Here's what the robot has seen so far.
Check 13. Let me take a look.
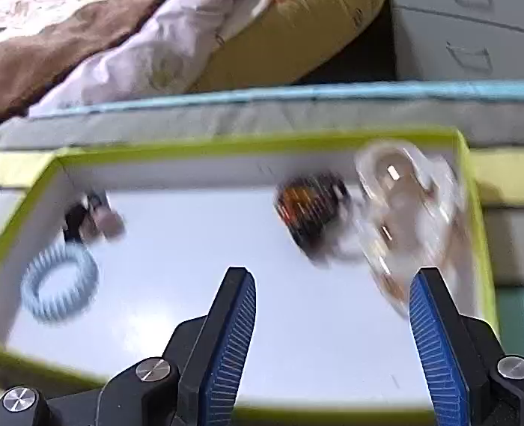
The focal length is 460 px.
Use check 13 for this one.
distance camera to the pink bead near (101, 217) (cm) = 28.0
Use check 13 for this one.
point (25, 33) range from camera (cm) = 86.2
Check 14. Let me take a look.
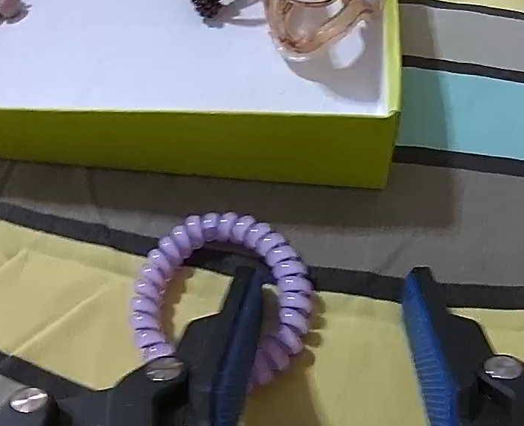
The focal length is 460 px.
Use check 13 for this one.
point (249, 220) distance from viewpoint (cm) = 26.6
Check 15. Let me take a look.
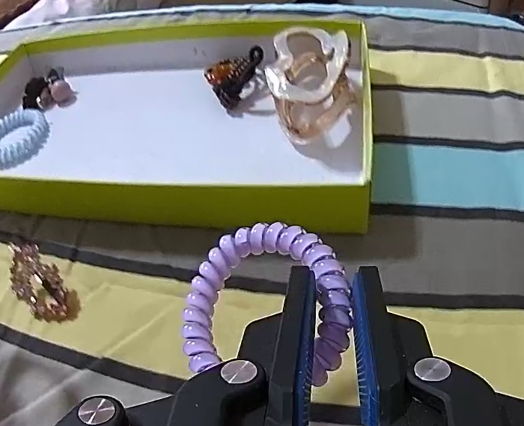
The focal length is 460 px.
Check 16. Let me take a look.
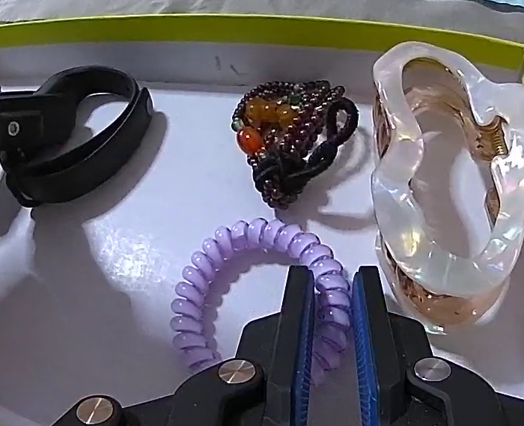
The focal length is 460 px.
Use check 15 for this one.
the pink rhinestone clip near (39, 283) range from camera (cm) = 21.0
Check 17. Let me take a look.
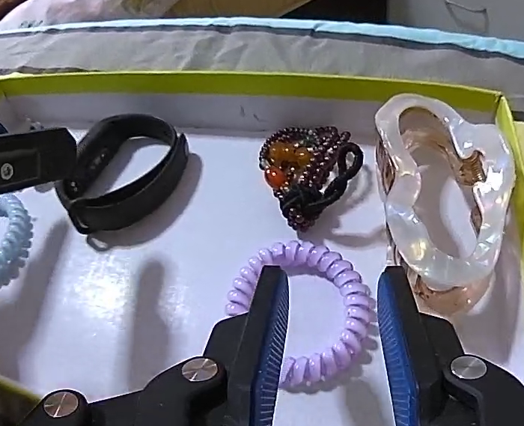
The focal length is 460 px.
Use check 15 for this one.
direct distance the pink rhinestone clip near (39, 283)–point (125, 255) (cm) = 4.8
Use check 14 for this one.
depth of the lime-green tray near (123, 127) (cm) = 13.5
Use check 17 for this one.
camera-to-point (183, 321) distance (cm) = 16.8
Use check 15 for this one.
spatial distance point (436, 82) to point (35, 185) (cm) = 25.0
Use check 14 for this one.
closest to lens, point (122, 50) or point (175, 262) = point (175, 262)
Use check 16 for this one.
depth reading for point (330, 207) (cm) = 14.6
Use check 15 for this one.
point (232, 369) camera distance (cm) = 8.0
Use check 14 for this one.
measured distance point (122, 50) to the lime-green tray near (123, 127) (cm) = 8.1
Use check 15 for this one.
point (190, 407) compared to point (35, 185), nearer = point (190, 407)
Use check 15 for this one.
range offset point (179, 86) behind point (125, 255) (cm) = 8.6
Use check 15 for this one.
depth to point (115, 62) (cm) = 32.6
